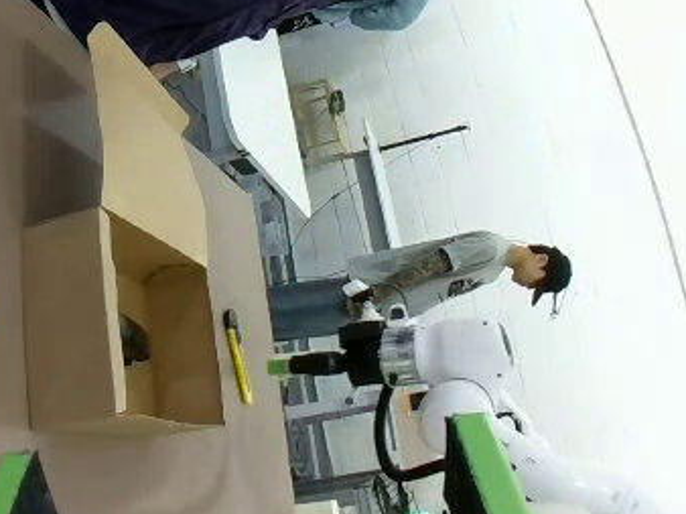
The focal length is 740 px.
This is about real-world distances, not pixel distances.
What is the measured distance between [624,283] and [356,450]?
184.1cm

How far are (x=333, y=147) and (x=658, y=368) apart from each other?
2236mm

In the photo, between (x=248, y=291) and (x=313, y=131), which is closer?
(x=248, y=291)

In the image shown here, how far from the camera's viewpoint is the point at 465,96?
15.483 feet

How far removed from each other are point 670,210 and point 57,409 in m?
4.230

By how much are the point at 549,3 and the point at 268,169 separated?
3.860m

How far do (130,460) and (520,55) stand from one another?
4471mm

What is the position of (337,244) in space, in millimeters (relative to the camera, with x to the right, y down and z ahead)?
(-27, -71, 4357)

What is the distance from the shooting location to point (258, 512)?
104.7cm

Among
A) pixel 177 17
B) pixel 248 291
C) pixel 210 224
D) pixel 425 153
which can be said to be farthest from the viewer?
pixel 425 153

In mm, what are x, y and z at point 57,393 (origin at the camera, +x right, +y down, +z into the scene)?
(-234, 115, 571)

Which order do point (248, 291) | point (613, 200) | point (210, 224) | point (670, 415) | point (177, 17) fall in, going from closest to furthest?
point (177, 17) → point (210, 224) → point (248, 291) → point (670, 415) → point (613, 200)

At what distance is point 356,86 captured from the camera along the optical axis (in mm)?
4965

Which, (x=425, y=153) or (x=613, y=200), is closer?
(x=613, y=200)

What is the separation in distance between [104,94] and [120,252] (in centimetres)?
16.8

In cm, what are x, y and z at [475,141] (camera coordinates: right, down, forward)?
(85.9, -72.9, 462.0)

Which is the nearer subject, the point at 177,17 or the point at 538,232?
the point at 177,17

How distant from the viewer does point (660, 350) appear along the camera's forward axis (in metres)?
3.981

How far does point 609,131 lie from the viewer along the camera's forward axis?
14.363 ft

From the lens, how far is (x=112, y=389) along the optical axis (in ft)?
1.840

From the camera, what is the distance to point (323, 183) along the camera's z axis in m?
4.465

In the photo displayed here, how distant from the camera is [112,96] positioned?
66.9 centimetres

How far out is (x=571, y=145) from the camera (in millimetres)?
4440
